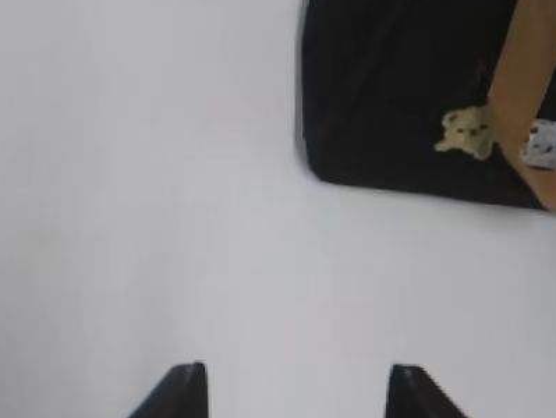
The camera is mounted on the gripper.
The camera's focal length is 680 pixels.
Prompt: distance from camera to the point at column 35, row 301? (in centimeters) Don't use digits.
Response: Thirty-four centimetres.

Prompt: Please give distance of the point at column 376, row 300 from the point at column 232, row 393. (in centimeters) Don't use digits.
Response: Nine centimetres.

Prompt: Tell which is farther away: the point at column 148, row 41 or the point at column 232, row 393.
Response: The point at column 148, row 41.

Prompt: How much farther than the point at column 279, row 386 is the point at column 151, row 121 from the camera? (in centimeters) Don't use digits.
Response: Five centimetres.

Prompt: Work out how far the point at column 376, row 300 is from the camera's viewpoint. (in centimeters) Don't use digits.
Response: Thirty-seven centimetres.

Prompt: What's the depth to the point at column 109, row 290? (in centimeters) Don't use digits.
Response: Thirty-five centimetres.

